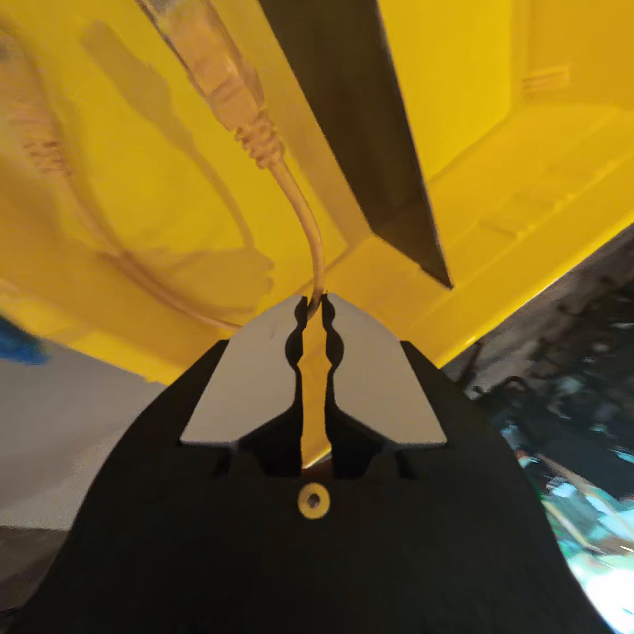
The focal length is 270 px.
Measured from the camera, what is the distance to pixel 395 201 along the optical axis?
0.127 meters

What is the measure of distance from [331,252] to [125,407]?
19.2 cm

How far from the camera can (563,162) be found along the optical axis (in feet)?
0.479

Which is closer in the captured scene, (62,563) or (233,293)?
(62,563)

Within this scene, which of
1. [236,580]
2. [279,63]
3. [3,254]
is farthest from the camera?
[279,63]

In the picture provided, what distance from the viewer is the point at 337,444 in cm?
7.5

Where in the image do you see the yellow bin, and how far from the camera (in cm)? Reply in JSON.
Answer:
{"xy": [514, 171], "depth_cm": 15.8}

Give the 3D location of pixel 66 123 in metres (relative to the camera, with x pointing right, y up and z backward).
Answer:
(-0.100, 0.077, -0.107)

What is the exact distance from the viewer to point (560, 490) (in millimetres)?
4011

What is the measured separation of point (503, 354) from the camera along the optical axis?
7.290 ft

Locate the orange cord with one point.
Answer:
(309, 223)

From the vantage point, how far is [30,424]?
0.177m

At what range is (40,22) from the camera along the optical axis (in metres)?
0.091

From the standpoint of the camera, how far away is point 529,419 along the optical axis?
1.357 m

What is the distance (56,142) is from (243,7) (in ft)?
0.306

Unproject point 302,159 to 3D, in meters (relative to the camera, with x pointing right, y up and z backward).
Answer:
(-0.008, 0.088, -0.148)

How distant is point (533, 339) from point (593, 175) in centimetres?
275.2

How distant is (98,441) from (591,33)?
15.66 inches

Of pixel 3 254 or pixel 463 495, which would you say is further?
pixel 3 254
